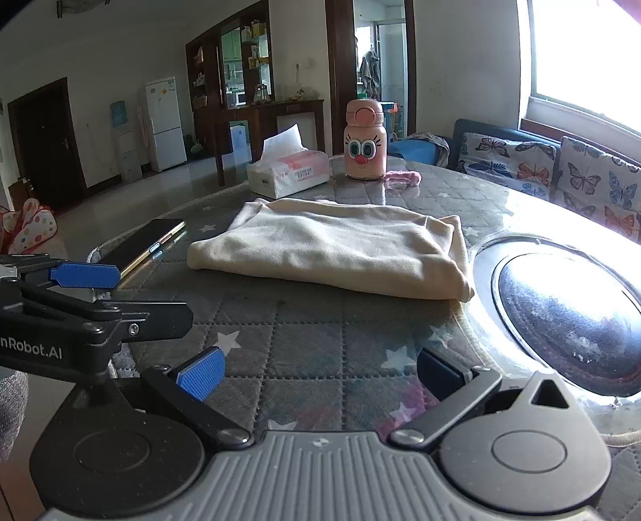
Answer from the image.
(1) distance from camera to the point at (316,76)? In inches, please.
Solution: The point at (316,76) sits 92 inches from the camera.
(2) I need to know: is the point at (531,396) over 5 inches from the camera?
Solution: nope
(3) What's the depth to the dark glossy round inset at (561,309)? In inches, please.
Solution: From the viewpoint of this photo, the dark glossy round inset at (561,309) is 9 inches away.
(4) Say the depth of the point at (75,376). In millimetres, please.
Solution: The point at (75,376) lies at roughly 75 millimetres from the camera.
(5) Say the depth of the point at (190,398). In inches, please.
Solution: The point at (190,398) lies at roughly 3 inches from the camera.
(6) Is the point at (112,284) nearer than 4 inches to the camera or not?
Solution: nope
